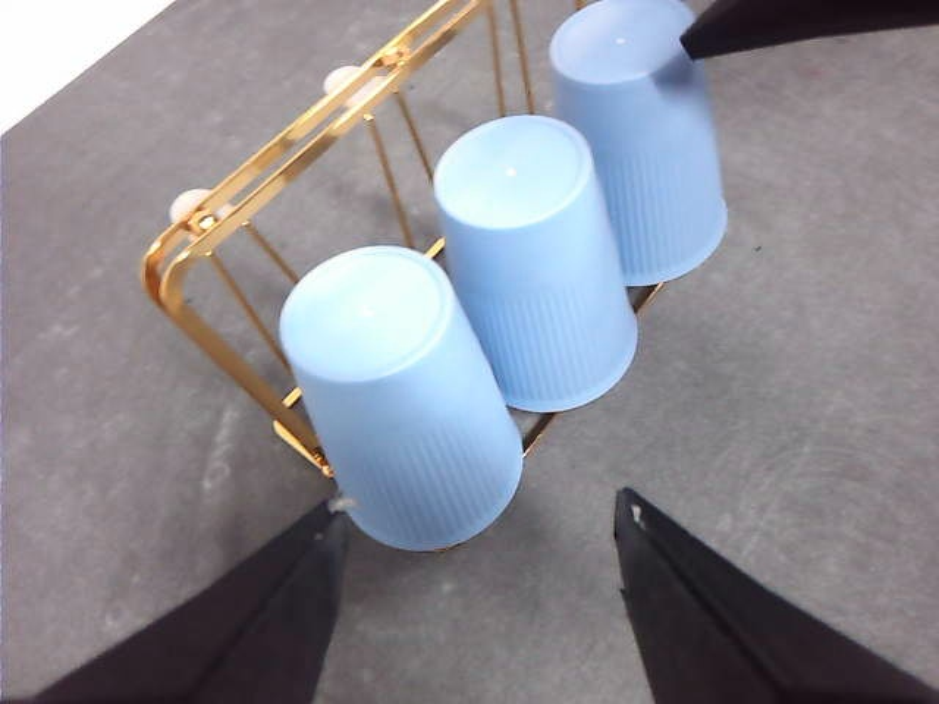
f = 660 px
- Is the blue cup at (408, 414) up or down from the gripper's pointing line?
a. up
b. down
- b.
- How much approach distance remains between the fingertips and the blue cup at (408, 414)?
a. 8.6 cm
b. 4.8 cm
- a.
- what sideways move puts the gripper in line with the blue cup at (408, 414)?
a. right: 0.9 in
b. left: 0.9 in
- b.
